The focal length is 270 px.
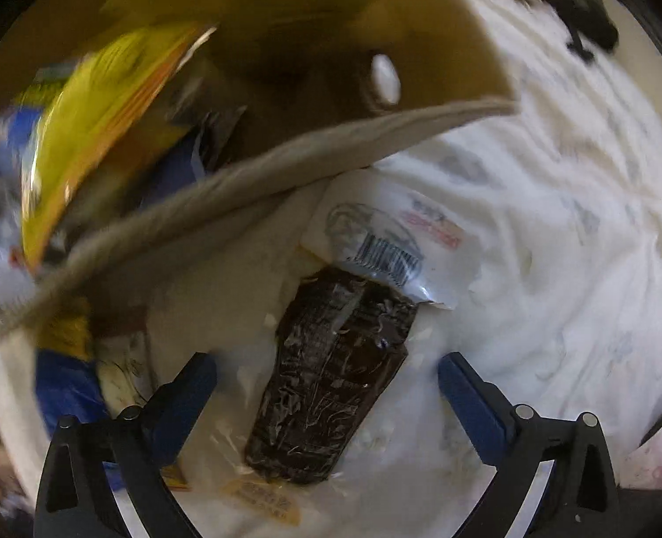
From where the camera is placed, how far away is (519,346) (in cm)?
10.1

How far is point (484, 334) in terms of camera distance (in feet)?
0.34

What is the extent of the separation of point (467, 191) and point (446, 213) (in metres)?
0.02

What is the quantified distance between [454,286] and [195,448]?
0.465 feet

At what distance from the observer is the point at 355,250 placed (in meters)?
0.11

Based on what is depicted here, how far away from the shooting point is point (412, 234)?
0.11 meters

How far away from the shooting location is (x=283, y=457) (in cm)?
8.8

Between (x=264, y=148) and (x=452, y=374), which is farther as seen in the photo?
(x=264, y=148)

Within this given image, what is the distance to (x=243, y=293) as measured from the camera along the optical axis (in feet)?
0.37

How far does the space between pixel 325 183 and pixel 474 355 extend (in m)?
0.10

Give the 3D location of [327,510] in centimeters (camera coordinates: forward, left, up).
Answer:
(8.8, 0.1, -11.1)

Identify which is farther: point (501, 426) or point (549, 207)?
point (549, 207)

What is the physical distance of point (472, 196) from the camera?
11.4cm

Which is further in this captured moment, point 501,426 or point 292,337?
point 292,337

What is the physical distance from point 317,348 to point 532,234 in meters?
0.12

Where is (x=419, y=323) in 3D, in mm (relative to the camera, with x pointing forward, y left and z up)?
(107, -37, -22)

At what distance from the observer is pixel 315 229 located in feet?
0.37
